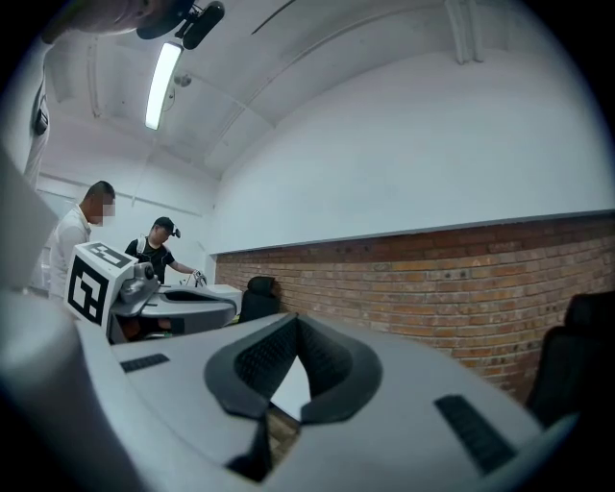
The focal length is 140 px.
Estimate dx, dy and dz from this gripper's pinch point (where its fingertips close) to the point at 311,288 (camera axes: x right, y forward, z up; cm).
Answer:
(7.5, 95.8, -27.2)

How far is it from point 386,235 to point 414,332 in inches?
21.96

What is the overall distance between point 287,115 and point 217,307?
2.169m

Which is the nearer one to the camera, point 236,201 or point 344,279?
point 344,279

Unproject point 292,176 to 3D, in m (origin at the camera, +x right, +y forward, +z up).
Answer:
(-0.088, 1.174, 0.598)

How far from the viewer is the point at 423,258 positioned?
652 millimetres

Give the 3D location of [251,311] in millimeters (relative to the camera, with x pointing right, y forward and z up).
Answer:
(-466, 1205, -599)

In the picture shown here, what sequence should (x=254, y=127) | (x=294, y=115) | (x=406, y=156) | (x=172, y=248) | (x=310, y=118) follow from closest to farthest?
(x=406, y=156), (x=310, y=118), (x=294, y=115), (x=254, y=127), (x=172, y=248)

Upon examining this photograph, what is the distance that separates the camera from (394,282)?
0.730 meters

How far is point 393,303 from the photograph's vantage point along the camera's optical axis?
710 mm

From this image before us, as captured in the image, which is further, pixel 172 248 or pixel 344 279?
pixel 172 248

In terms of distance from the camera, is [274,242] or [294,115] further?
[294,115]

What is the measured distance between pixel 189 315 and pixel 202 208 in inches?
109.22

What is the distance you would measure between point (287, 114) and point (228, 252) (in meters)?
1.931

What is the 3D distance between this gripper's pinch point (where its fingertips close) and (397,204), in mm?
791

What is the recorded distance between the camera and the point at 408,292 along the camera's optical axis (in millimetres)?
671

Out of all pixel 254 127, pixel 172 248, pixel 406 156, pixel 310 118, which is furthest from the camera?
pixel 172 248

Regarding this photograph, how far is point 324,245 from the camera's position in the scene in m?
1.055

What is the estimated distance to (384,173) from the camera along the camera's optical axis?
715mm

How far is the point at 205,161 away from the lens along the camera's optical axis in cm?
212.7

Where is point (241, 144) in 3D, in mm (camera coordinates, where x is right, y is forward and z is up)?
(-947, 1881, 1569)

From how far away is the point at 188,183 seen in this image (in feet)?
6.630

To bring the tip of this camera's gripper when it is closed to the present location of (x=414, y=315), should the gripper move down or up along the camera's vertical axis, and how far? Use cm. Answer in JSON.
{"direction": "down", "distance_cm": 32.6}

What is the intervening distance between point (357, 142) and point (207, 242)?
2.555m

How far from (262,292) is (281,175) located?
3.558 ft

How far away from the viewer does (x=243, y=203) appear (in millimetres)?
1644

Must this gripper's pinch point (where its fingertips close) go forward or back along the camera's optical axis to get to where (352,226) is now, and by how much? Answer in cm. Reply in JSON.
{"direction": "forward", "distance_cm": 69.2}
